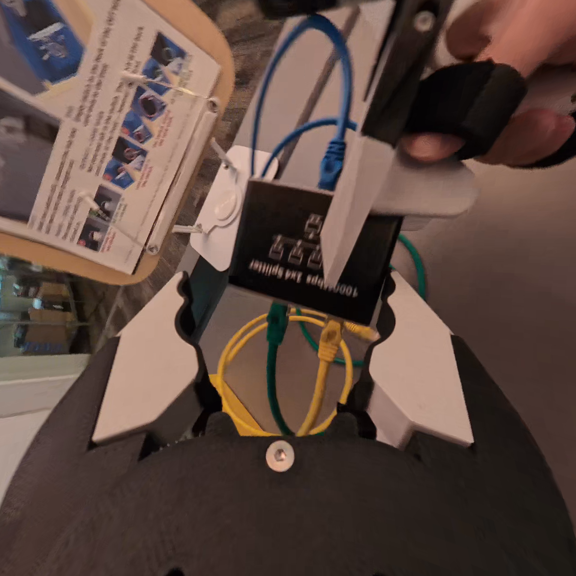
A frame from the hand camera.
[request] How much farther than the printed sheet near (109,140) is the white tag near (224,215) from the camera? Roughly is fine.
[reply] Approximately 18 cm
[request] How much farther than pixel (151,370) is the black switch near (299,246) from the camera? Roughly is fine.
[reply] Approximately 5 cm
[request] How much farther than pixel (469,290) is pixel (53,209) from the camera? Roughly is fine.
[reply] Approximately 5 cm
[request] How much farther than pixel (384,126) is pixel (63,204) from the camera? Roughly is fine.
[reply] Approximately 19 cm
[request] How far is the black switch near (299,246) from the printed sheet near (109,140)? Roughly is fine.
[reply] Approximately 29 cm
[request] Find the distance between pixel (548,408) and the camera. Roughly is fine.
[reply] Approximately 19 cm
[request] Estimate depth: pixel (40,400). Roughly is fine.
[reply] Approximately 247 cm
